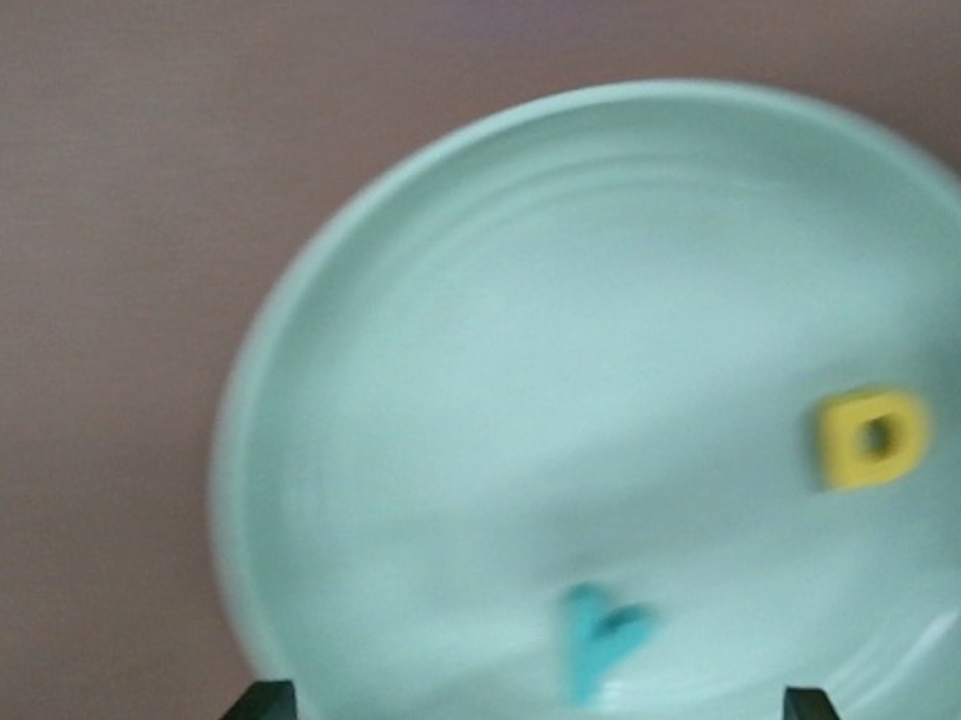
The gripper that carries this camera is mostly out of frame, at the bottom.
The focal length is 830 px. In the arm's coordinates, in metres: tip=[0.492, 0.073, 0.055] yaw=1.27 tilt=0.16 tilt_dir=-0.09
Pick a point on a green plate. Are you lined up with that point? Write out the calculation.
Green plate: pixel (541, 539)
Going straight down, the gripper lands at: (550, 577)
Offset right in the picture: about -0.001 m
Offset up in the picture: about 0.011 m
Picture right, in the arm's axes = (cos(yaw), sin(yaw)) = (cos(1.27), sin(1.27)) = (0.296, 0.955)
Picture up, in the arm's axes = (-sin(yaw), cos(yaw)) = (-0.955, 0.296)
Move = offset right * picture right + offset up * picture up = -0.001 * (0.296, 0.955) + 0.011 * (-0.955, 0.296) = (-0.011, 0.002) m
Target = tip + move = (0.492, 0.073) + (-0.011, 0.002) = (0.481, 0.075) m
Distance to move = sqrt((-0.011)^2 + 0.002^2) = 0.011 m
Lined up (within 0.02 m)? 0.011 < 0.02, so yes
